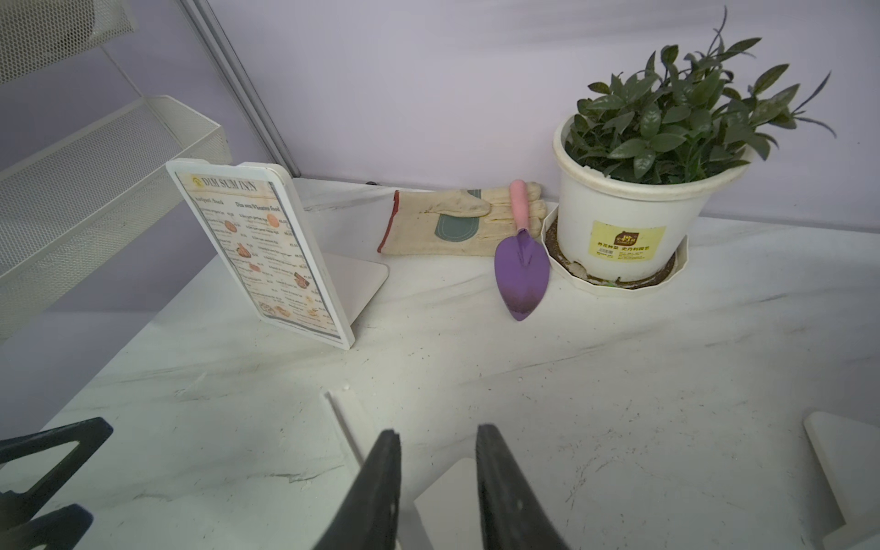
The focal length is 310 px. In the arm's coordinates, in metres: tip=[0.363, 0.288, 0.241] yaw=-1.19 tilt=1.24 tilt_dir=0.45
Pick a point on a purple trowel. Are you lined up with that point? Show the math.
Purple trowel: pixel (520, 255)
Spot straight below the gripper: (491, 534)
Offset right in the picture: about 0.069 m
Offset up in the picture: about 0.250 m
Picture right, in the arm's axes = (cos(yaw), sin(yaw)) = (cos(-1.19), sin(-1.19)) = (0.372, -0.928)
Picture up, in the arm's axes = (-sin(yaw), cos(yaw)) = (0.928, 0.372)
Move = offset right * picture right + offset up * picture up = 0.069 * (0.372, -0.928) + 0.250 * (0.928, 0.372) = (0.258, 0.029) m
Target = tip + move = (0.363, 0.288) + (0.258, 0.029) = (0.621, 0.317) m
Length of the move = sqrt(0.258^2 + 0.029^2) = 0.260 m
Lined up (within 0.02 m)? 0.260 >= 0.02, so no
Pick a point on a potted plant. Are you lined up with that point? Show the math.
Potted plant: pixel (649, 147)
Spot straight below the gripper: (491, 534)
Offset right in the picture: about 0.162 m
Offset up in the picture: about 0.205 m
Picture right, in the arm's axes = (cos(yaw), sin(yaw)) = (cos(-1.19), sin(-1.19)) = (0.372, -0.928)
Picture up, in the arm's axes = (-sin(yaw), cos(yaw)) = (0.928, 0.372)
Move = offset right * picture right + offset up * picture up = 0.162 * (0.372, -0.928) + 0.205 * (0.928, 0.372) = (0.251, -0.074) m
Target = tip + move = (0.363, 0.288) + (0.251, -0.074) = (0.614, 0.214) m
Length of the move = sqrt(0.251^2 + (-0.074)^2) = 0.262 m
Lined up (within 0.02 m)? 0.262 >= 0.02, so no
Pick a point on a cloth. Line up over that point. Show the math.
Cloth: pixel (459, 222)
Spot straight below the gripper: (491, 534)
Offset right in the picture: about -0.006 m
Offset up in the picture: about 0.351 m
Picture right, in the arm's axes = (cos(yaw), sin(yaw)) = (cos(-1.19), sin(-1.19)) = (0.372, -0.928)
Picture up, in the arm's axes = (-sin(yaw), cos(yaw)) = (0.928, 0.372)
Move = offset right * picture right + offset up * picture up = -0.006 * (0.372, -0.928) + 0.351 * (0.928, 0.372) = (0.323, 0.136) m
Target = tip + move = (0.363, 0.288) + (0.323, 0.136) = (0.686, 0.424) m
Length of the move = sqrt(0.323^2 + 0.136^2) = 0.350 m
Already lined up (within 0.02 m)? 0.350 >= 0.02, so no
